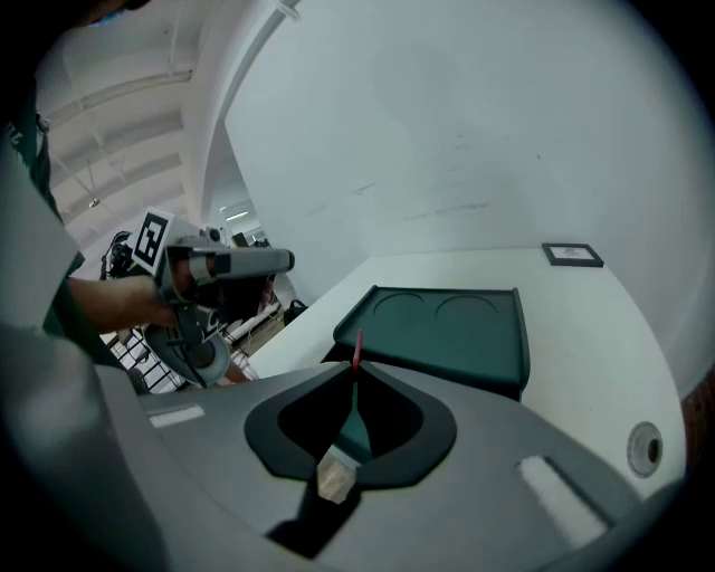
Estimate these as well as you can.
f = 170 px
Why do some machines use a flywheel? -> A flywheel stores spinning energy and helps keep the machine's speed steady.
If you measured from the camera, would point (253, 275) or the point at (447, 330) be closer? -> point (253, 275)
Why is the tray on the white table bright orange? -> The tray on the table is actually dark green, not orange.
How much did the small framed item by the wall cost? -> I can't tell from a photo.
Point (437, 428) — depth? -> 4.0cm
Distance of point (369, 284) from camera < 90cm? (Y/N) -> Y
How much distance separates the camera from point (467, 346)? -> 16.1cm
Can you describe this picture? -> A wide-angle view from a gripper shows its dark jaws around a small brush-like tool, with a tray on a white table beyond and a person's arm with another device at the left.
